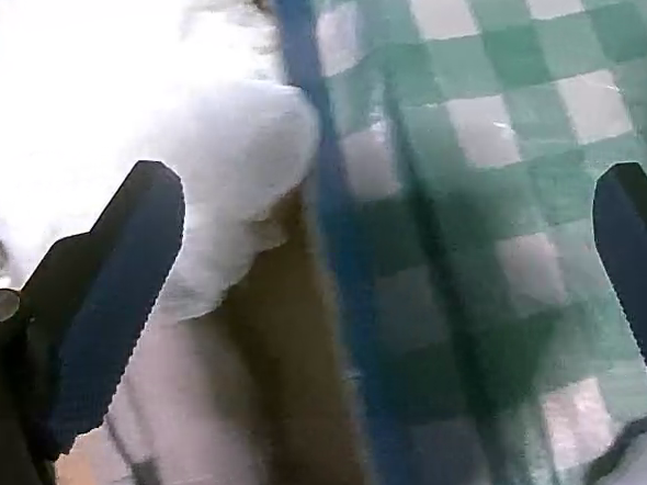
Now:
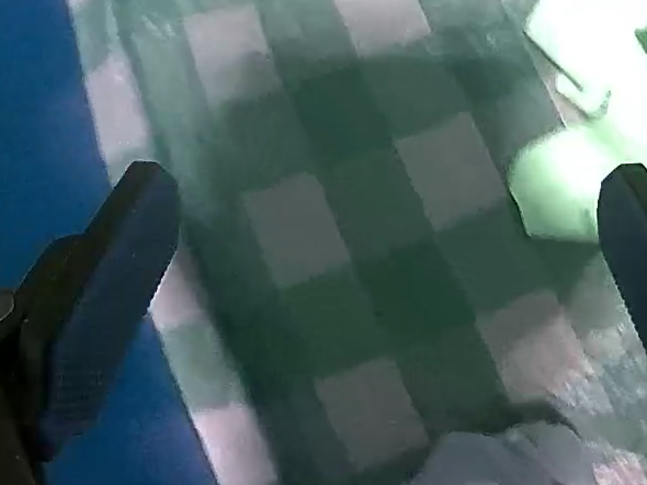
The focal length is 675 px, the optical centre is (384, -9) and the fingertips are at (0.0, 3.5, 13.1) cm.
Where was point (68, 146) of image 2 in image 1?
[322, 192]
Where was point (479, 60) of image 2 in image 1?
out of view
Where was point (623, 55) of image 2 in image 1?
out of view
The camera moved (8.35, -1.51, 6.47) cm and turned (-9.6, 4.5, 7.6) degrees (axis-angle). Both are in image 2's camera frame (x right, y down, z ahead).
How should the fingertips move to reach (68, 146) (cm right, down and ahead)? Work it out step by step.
Match in image 1: (322, 192)
Lens distortion: too large to triangulate
Depth by eye ≈ 21.8 cm
Right of the camera ≈ -11.3 cm
Down from the camera ≈ 5.6 cm
Offset = (right, down, depth) - fingertips = (-11.3, 5.6, 21.8) - (0.0, 3.5, 13.1) = (-11.3, 2.1, 8.7) cm
Between the fingers? no
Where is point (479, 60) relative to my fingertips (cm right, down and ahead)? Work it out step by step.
Match in image 1: out of view, so can't triangulate
Depth by eye ≈ 25.0 cm
Right of the camera = (x - centre x) * depth / focal length = (479 - 384) * 25.0 / 675 = 3.5 cm
Down from the camera = (y - centre y) * depth / focal length = (60 - (-9)) * 25.0 / 675 = 2.6 cm
Offset = (right, down, depth) - fingertips = (3.5, 2.6, 25.0) - (0.0, 3.5, 13.1) = (3.5, -0.9, 11.9) cm
Between the fingers? no
